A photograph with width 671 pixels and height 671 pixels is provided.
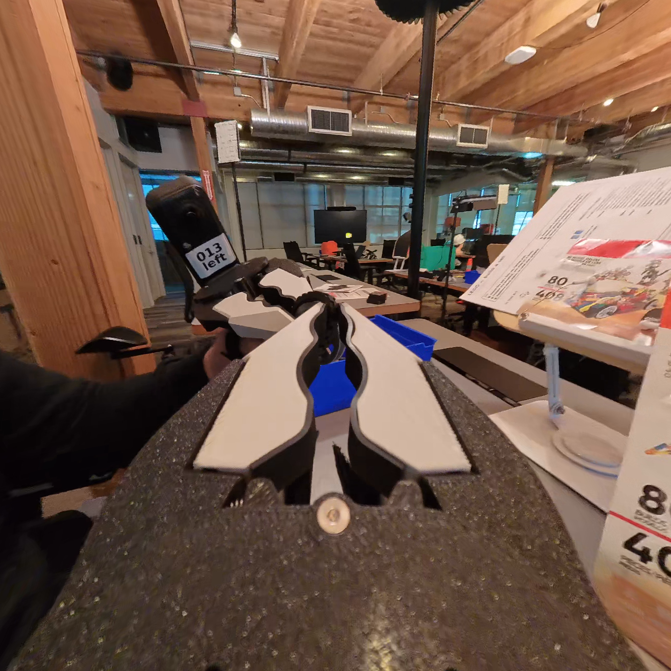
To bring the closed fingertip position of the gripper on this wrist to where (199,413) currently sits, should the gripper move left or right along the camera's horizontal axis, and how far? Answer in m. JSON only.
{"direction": "left", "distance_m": 0.037}

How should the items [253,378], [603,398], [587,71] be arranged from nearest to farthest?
[253,378] < [603,398] < [587,71]

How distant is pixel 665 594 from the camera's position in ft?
0.642

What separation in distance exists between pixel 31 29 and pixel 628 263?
991mm

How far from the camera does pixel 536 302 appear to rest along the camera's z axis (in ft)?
1.341

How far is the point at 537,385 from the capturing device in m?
0.561

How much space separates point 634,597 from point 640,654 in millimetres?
38

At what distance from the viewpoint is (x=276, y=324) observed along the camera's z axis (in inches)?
6.72

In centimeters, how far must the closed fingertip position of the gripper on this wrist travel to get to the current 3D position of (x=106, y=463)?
37.9

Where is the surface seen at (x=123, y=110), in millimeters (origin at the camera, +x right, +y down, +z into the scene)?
(-3053, -3229, 4048)

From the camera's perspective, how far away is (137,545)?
5.1cm

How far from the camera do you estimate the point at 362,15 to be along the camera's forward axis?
3.213 metres

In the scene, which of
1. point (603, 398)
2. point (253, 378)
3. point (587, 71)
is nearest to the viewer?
point (253, 378)

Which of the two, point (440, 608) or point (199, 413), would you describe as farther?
point (199, 413)

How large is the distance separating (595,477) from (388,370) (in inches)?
16.74

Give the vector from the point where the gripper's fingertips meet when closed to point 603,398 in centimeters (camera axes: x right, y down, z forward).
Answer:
(48.6, 13.0, 35.9)

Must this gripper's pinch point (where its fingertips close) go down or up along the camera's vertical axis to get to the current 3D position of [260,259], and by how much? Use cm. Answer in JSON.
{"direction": "up", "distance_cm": 5.6}

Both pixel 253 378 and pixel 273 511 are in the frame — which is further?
pixel 253 378

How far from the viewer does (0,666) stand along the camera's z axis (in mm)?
211

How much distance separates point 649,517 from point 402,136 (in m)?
5.772

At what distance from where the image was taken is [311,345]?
102 millimetres

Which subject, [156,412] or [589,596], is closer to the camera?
[589,596]

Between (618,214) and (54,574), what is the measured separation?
808 millimetres

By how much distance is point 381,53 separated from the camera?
3699mm

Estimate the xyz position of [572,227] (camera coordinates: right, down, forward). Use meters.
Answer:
(0.376, -0.171, 0.446)

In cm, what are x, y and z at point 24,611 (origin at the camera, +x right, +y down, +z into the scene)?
(-26.6, 23.6, 24.1)

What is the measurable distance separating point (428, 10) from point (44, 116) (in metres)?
1.214
